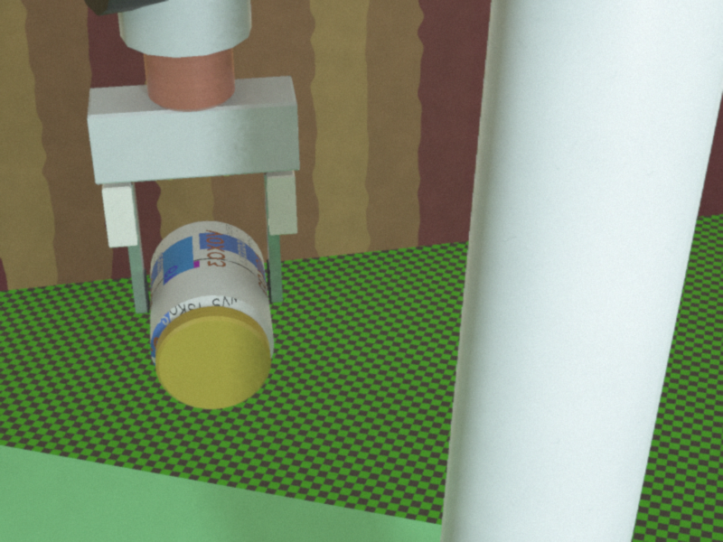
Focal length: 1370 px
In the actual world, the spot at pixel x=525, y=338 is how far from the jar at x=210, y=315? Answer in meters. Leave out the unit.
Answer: 0.401
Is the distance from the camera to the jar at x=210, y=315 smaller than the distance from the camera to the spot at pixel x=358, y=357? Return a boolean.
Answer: True
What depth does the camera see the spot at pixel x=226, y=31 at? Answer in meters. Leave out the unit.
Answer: 0.766
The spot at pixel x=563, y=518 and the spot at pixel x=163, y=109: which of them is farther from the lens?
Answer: spot at pixel x=163, y=109
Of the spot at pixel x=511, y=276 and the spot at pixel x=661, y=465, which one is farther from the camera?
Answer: spot at pixel x=661, y=465
